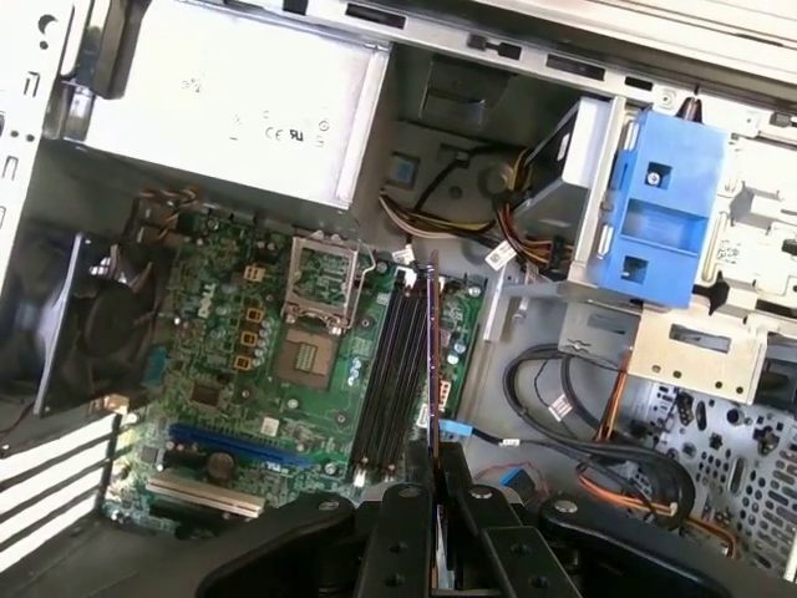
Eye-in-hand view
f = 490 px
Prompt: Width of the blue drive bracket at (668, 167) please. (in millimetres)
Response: 44

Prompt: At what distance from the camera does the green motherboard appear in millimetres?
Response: 374

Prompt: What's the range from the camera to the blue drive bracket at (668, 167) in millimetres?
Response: 218

